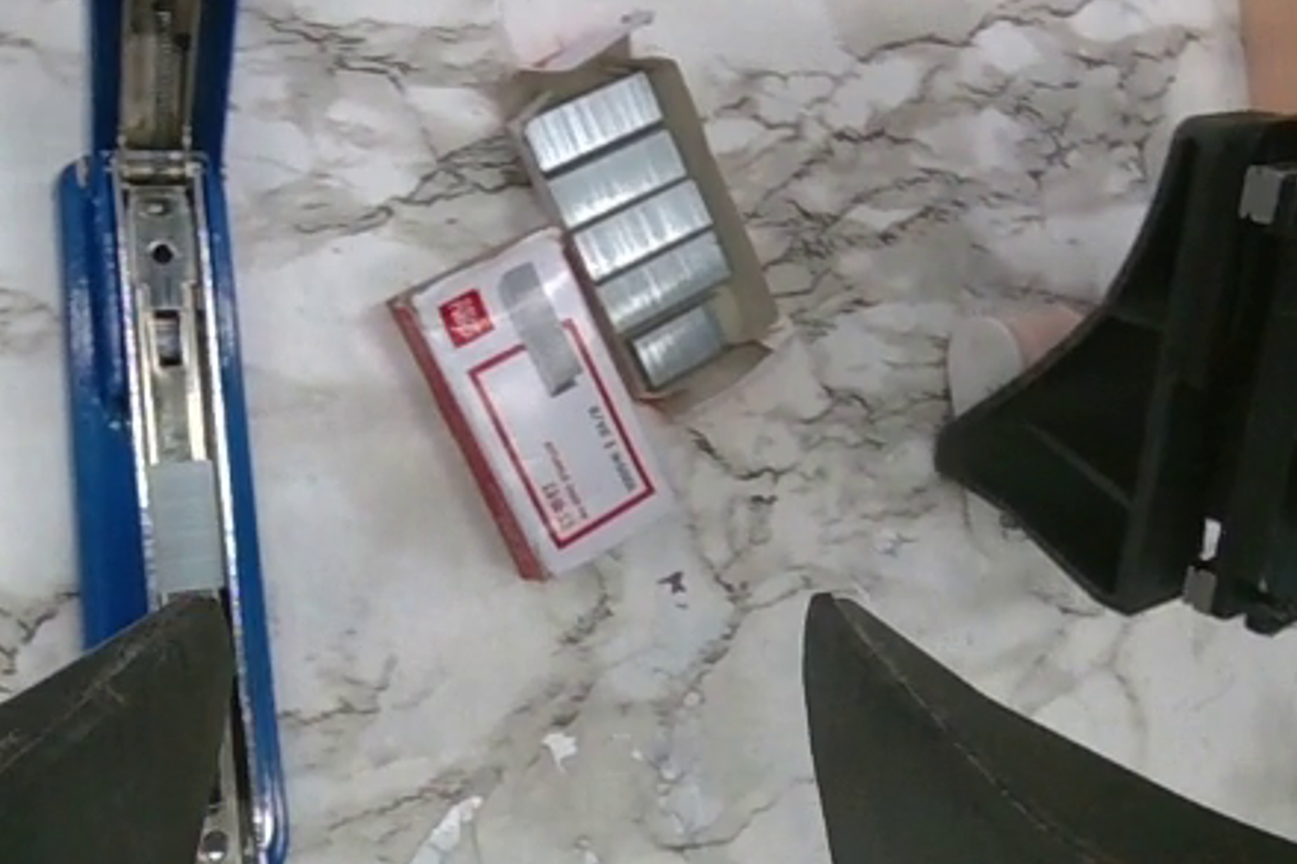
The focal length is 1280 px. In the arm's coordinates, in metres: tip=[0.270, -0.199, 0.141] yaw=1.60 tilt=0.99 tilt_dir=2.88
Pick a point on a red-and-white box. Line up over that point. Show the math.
Red-and-white box: at (496, 322)
Spot straight below the gripper: (287, 585)
Error right in the image ≈ 0.040 m
Error up in the image ≈ 0.056 m
Image right, in the arm's axes = (cos(yaw), sin(yaw)) = (cos(1.60), sin(1.60)) = (-0.029, 1.000)
Image up, in the arm's axes = (-sin(yaw), cos(yaw)) = (-1.000, -0.029)
Move = error right × image right + error up × image up = 0.040 × (-0.029, 1.000) + 0.056 × (-1.000, -0.029) = (-0.057, 0.038) m
Goal = tip + move = (0.270, -0.199) + (-0.057, 0.038) = (0.213, -0.161) m
Length of the move = √((-0.057)² + 0.038²) = 0.069 m
Lined up to begin with (within 0.02 m)? 0.069 ≥ 0.02, so no
